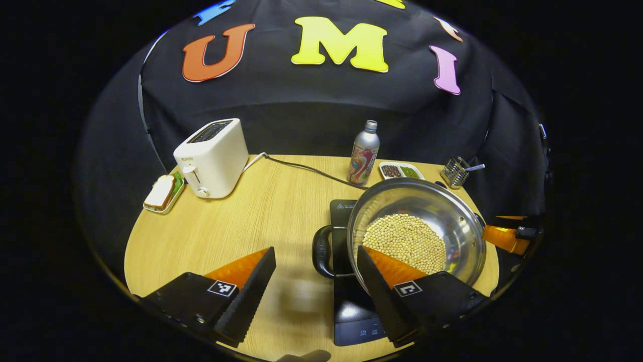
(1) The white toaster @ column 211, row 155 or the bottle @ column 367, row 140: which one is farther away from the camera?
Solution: The bottle.
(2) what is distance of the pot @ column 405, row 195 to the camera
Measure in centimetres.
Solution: Approx. 27.1cm.
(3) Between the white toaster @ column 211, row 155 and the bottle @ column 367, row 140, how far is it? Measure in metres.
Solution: Approx. 0.331m.
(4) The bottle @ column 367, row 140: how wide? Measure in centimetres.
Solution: Approx. 5.7cm.
